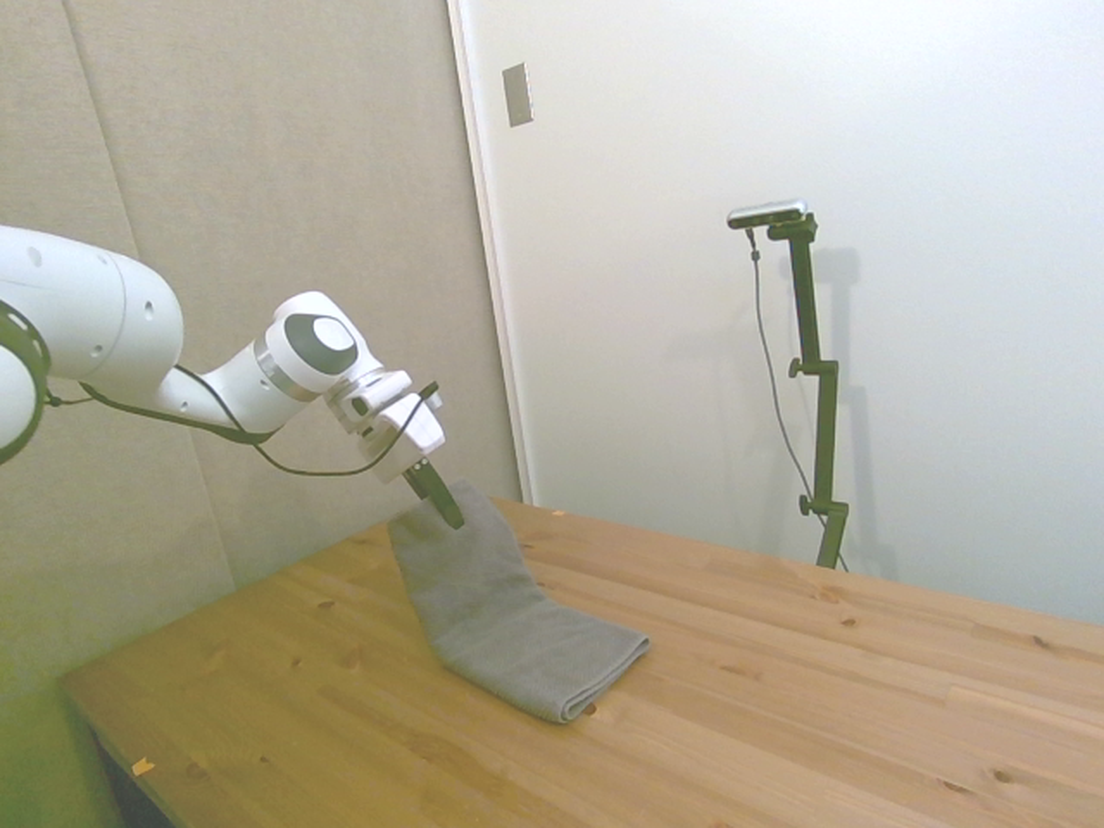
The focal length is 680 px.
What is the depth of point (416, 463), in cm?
86.6
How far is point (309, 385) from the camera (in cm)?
77.0
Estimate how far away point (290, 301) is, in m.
0.838
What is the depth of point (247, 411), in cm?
77.3
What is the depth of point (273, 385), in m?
0.761
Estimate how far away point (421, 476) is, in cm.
87.0
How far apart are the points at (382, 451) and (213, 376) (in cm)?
22.2
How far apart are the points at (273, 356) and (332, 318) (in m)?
0.088
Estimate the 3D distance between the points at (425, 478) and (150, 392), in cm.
33.7
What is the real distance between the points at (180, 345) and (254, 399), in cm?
17.9
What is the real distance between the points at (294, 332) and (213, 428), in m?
0.144
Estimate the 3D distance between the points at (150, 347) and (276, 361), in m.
0.191
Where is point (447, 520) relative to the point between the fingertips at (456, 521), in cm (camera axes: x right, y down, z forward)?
-0.9, -0.4, -1.2
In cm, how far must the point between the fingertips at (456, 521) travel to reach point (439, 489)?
5.2
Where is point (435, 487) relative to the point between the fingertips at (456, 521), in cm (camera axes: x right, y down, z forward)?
-2.4, -4.7, -1.8
